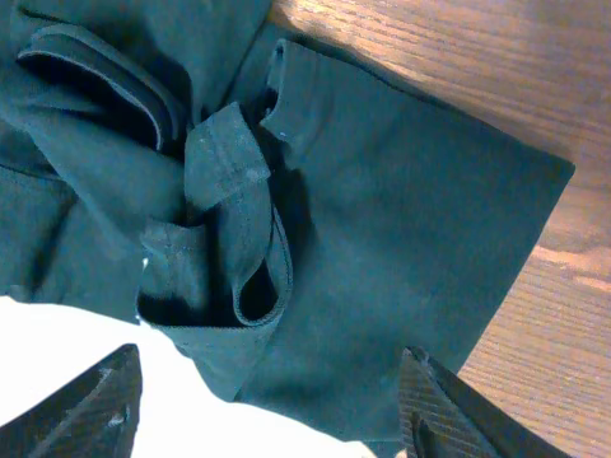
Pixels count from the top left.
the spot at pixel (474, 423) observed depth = 6.4 centimeters
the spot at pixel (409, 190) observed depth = 23.7 centimeters
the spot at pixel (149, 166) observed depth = 19.7 centimeters
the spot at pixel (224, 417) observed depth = 26.7 centimeters
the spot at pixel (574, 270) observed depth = 25.6 centimeters
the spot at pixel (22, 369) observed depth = 26.7 centimeters
